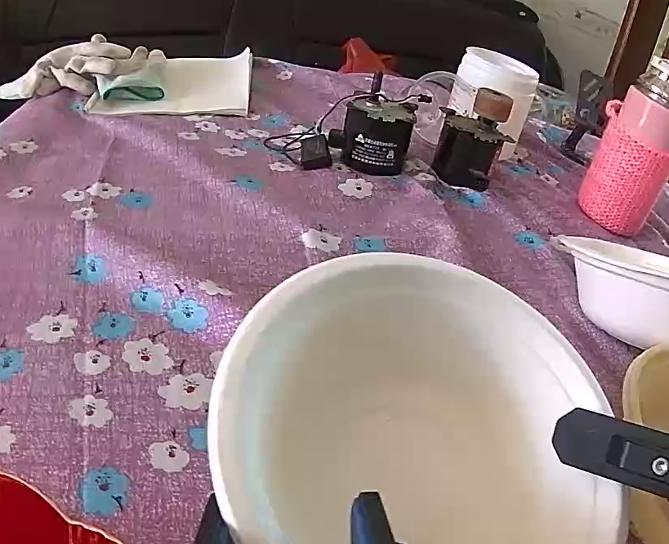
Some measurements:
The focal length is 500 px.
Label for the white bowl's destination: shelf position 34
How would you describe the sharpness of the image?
Somewhat soft, with limited fine detail.

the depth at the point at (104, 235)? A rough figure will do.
28 cm

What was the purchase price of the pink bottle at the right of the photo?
The price of the pink bottle cannot be determined from the photo.

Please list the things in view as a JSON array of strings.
["large white bowl", "smaller white bowl", "beige container", "red dish", "pink bottle with a textured cover", "white tub", "two dark cylindrical devices", "black cable", "gloves", "white cloth", "purple floral tablecloth", "black gripper parts"]

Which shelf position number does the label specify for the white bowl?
The label specifies shelf position 34.

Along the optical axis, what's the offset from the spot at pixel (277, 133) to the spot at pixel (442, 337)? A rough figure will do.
-30 cm

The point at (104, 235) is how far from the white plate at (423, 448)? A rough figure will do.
23 cm

